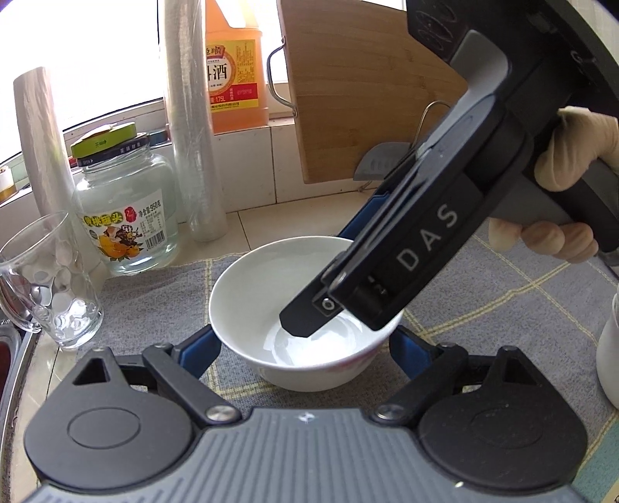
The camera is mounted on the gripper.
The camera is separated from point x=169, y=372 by 0.077 metres.
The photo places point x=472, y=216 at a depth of 0.068 metres.
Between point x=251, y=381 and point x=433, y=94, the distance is 0.412 metres.
